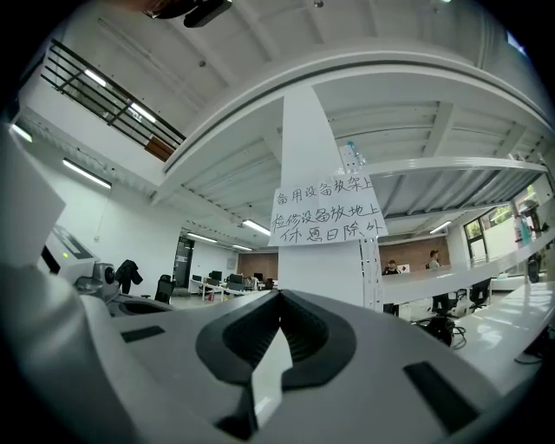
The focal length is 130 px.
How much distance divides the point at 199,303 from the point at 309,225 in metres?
5.40

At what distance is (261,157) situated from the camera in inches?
61.95

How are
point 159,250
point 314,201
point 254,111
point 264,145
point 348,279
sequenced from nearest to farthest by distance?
1. point 348,279
2. point 314,201
3. point 254,111
4. point 264,145
5. point 159,250

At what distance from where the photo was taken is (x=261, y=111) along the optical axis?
2.692 feet

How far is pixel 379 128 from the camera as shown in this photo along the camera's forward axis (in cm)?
104.1

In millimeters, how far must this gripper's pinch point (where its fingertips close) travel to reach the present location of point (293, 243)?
218

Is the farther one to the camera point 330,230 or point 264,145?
point 264,145

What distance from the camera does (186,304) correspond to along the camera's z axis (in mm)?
3309

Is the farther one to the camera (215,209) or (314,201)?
(215,209)

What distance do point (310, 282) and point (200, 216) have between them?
3799mm

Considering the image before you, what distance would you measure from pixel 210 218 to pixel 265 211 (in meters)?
1.72

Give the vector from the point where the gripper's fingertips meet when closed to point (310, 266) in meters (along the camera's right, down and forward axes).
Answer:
(0.078, 0.052, 0.204)

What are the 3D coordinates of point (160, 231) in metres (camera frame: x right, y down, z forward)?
(-2.860, 0.172, 2.476)

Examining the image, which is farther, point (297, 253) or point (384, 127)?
point (384, 127)

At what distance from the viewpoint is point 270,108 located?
801 mm

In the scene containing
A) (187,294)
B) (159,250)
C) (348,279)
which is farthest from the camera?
(187,294)

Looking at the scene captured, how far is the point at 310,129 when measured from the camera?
466 millimetres

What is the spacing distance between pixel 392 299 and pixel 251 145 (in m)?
1.72

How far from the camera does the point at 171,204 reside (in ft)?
8.63

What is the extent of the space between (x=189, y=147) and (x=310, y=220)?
74.31 inches

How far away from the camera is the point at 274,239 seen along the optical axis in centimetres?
35.1

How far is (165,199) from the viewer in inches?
95.49

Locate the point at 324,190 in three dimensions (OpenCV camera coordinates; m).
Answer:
(0.122, -0.094, 0.352)

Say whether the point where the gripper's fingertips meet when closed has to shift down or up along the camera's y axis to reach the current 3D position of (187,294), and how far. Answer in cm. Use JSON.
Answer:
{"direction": "down", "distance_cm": 282.2}

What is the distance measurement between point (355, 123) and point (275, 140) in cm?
86.8

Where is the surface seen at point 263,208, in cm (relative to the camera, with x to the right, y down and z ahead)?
(-39.7, -33.8, 286.0)

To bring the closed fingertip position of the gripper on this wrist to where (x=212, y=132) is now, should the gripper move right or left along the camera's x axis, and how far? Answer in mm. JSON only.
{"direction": "left", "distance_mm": 687}
